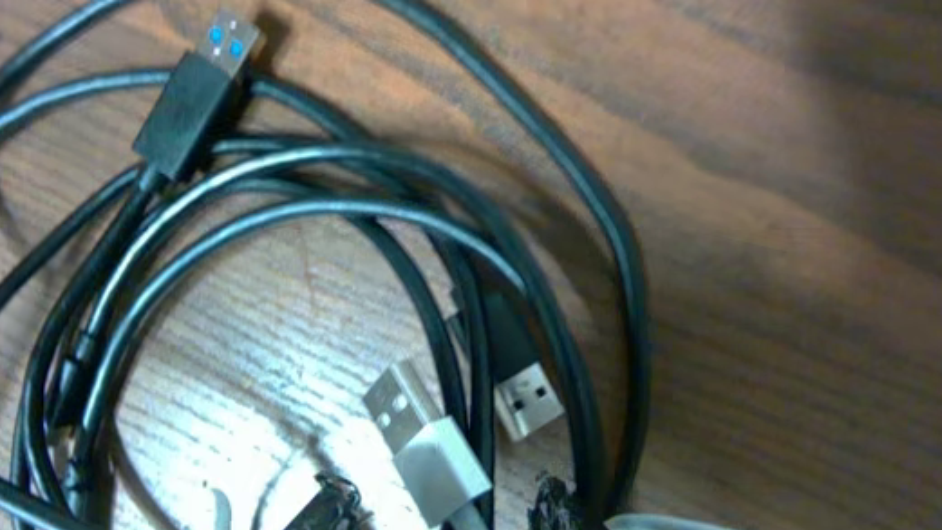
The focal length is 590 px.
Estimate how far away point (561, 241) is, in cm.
13.0
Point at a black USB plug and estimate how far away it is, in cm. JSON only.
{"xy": [203, 89], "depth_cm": 13.5}
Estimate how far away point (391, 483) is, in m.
0.14
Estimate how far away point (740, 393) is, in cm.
12.3
